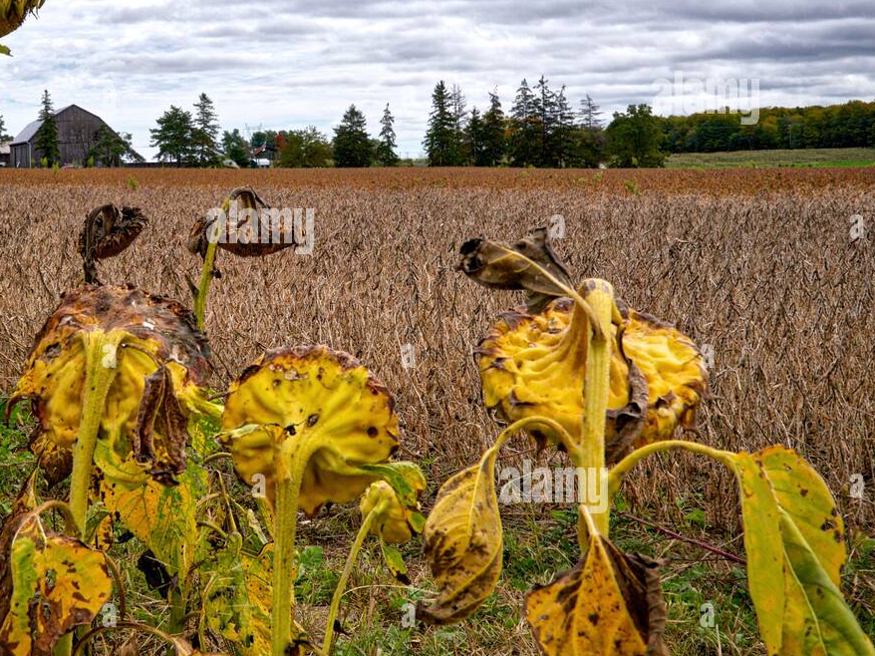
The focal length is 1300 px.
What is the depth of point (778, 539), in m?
1.352
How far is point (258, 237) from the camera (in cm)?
209.5
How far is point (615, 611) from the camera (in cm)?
139.3
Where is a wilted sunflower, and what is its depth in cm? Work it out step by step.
Pixel: (561, 354)
Edges: (459, 266), (693, 419)
Apparent size = √((693 − 459)² + (419 − 266)²) = 280 px
True size ≈ 33.2 cm
Distance = focal length × true size ÷ apparent size = 1300 × 33.2 ÷ 280 = 154.1 cm
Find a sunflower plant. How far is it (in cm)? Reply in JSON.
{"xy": [604, 435], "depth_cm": 146.2}
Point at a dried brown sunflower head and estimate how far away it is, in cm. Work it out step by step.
Pixel: (132, 359)
Edges: (10, 409), (191, 318)
Apparent size = √((191 − 10)² + (409 − 318)²) = 203 px
True size ≈ 28.0 cm
Distance = focal length × true size ÷ apparent size = 1300 × 28.0 ÷ 203 = 179.3 cm
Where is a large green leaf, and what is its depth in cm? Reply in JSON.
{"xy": [795, 560], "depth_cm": 134.5}
